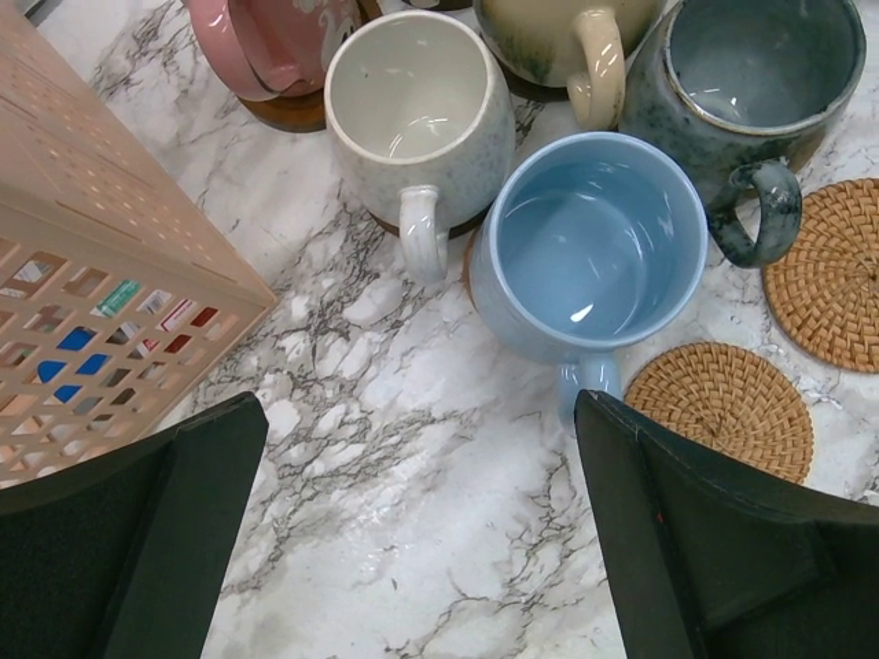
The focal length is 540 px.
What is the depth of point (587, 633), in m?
0.29
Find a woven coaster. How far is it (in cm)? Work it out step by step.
Pixel: (718, 394)
Edges: (649, 364), (812, 436)
Apparent span = √((812 − 649)² + (436 − 364)²) = 178 px
True span ≈ 9.1 cm
Distance = focal length × true span ÷ apparent span = 540 × 9.1 ÷ 178 = 27.6 cm
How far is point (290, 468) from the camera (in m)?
0.32
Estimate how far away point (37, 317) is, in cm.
21.0
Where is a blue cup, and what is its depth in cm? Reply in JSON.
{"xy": [591, 250], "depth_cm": 30.0}
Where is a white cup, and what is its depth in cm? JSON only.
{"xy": [416, 96], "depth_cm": 30.8}
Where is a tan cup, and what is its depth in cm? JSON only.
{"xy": [572, 44], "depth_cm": 25.7}
